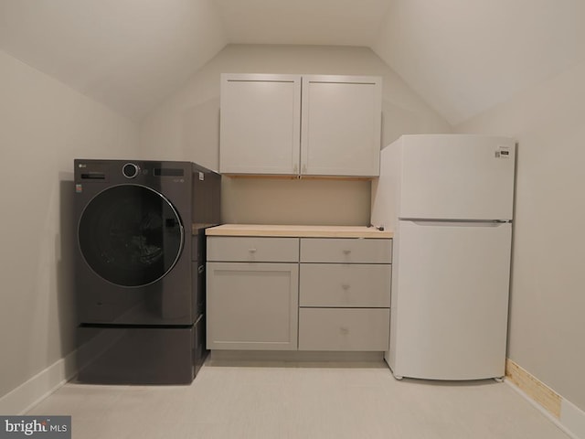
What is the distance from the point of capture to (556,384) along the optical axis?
141 centimetres

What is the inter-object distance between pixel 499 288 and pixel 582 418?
624mm

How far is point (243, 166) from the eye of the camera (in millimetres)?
2057

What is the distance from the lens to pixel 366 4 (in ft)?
6.28

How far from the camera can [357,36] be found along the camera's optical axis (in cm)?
224

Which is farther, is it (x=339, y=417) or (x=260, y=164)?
(x=260, y=164)

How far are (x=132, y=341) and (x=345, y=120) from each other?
1929mm

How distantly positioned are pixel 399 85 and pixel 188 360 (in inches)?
99.5

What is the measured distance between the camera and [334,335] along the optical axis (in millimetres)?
1832

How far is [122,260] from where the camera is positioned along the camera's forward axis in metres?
1.63

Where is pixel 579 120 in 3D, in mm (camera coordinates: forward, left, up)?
(1292, -1283, 443)

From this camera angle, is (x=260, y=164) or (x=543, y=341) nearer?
(x=543, y=341)

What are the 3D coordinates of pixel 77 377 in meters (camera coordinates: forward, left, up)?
(1.67, 1.24, -0.91)

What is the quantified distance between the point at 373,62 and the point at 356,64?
0.47 ft

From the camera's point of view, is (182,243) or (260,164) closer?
(182,243)

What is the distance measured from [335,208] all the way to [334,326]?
3.13 ft

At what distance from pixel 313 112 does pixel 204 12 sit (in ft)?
3.17

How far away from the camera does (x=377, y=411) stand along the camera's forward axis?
4.83ft

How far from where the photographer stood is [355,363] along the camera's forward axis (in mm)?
1915

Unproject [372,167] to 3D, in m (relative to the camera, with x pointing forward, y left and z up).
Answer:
(2.07, -0.57, 0.37)

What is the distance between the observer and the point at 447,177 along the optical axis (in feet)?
5.32
